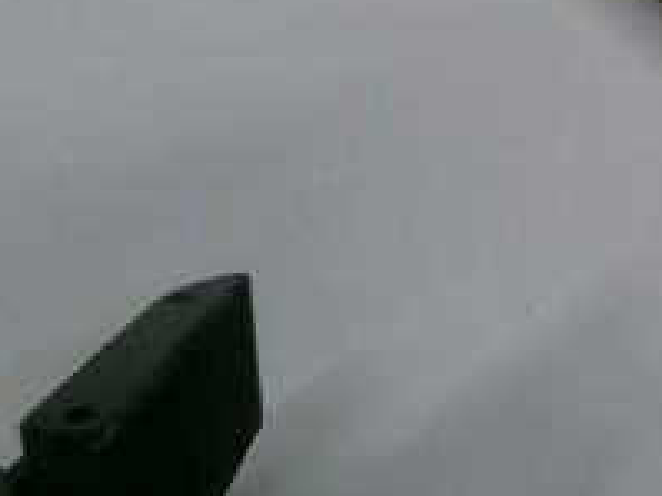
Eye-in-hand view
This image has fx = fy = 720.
The spot at pixel 148,151 lies at roughly fifteen centimetres from the camera.
In camera coordinates, the spot at pixel 84,68 has a depth of sixteen centimetres.
distance from the spot at pixel 314,61 to the spot at pixel 327,121 is roughly two centimetres
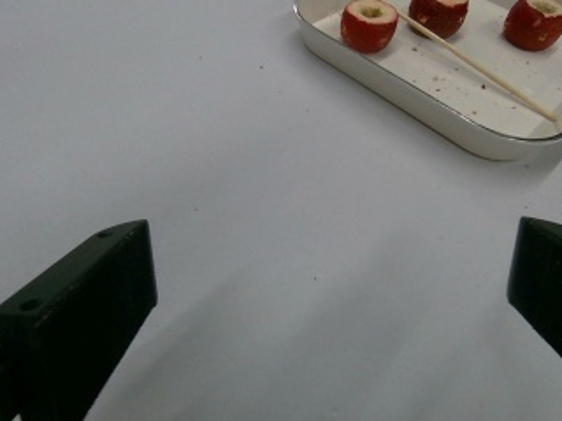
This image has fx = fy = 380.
The spot at pixel 134,78 lies at roughly nineteen centimetres from the camera.
In camera coordinates, the thin wooden skewer at 483,72 has a depth of twenty centimetres.
distance from the spot at pixel 134,78 to the thin wooden skewer at 483,72 is roughly eighteen centimetres
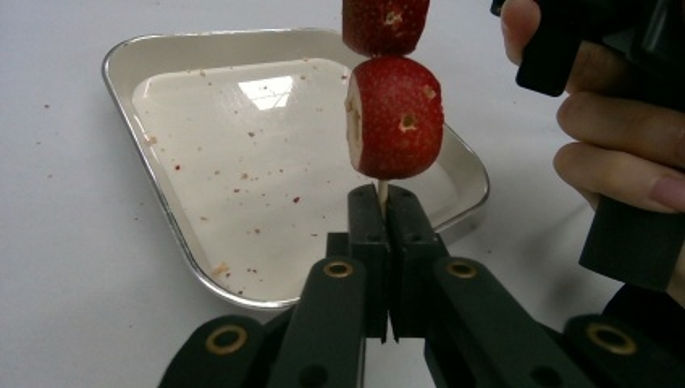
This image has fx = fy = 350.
The skewer at 382,194 lies at roughly nine centimetres from the camera.
In camera coordinates, the spot at pixel 422,159 has a depth of eight centimetres.
distance from the spot at pixel 613,92 to the skewer at 382,194 is roughly ten centimetres
